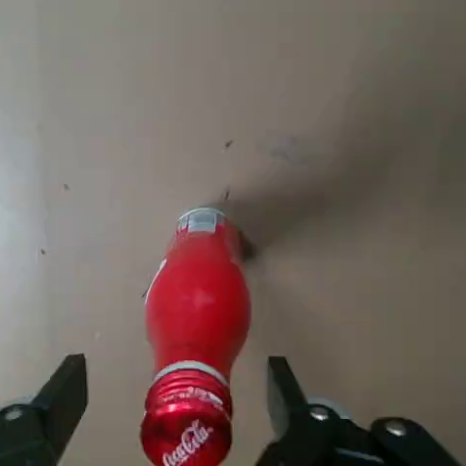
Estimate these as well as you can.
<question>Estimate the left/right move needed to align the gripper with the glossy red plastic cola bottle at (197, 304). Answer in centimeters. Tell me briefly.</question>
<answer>From here, 0.7 cm right.</answer>
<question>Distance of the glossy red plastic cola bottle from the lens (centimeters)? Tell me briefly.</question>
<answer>Roughly 15.4 cm.</answer>
